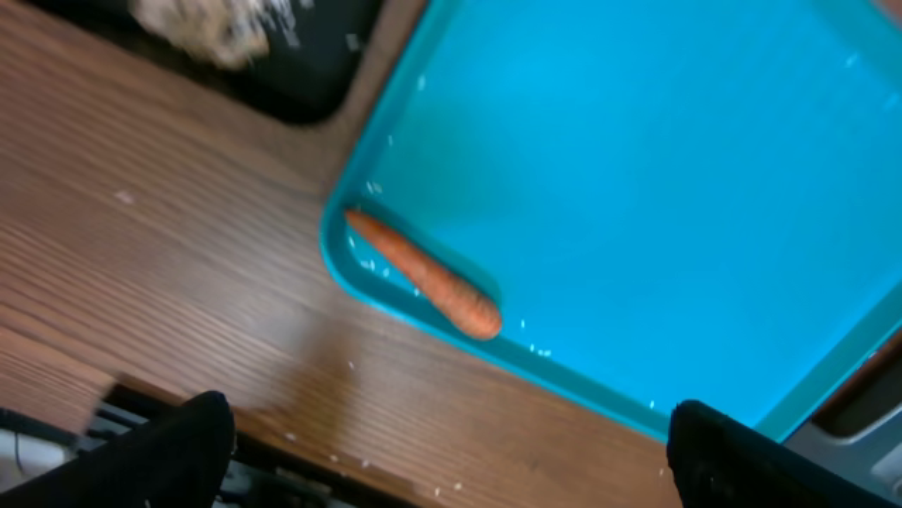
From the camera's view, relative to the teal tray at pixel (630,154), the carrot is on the left.
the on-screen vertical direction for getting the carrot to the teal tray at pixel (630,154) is up
